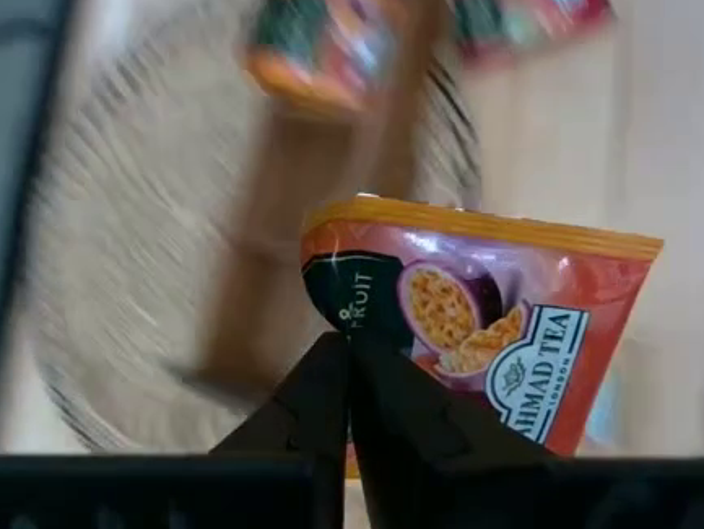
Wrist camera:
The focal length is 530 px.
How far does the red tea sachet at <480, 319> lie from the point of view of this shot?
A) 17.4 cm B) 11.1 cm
B) 11.1 cm
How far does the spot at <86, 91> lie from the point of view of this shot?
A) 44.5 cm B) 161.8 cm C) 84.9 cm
A) 44.5 cm
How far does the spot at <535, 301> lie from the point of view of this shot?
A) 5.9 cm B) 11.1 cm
B) 11.1 cm
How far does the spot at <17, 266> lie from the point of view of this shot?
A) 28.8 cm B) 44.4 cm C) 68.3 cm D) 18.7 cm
B) 44.4 cm
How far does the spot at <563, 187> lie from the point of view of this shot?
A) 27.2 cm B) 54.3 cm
A) 27.2 cm
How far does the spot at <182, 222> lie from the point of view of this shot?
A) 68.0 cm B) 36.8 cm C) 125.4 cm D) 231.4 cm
B) 36.8 cm
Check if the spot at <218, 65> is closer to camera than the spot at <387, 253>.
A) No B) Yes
A) No
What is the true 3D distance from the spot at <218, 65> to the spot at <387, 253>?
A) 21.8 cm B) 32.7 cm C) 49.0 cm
B) 32.7 cm
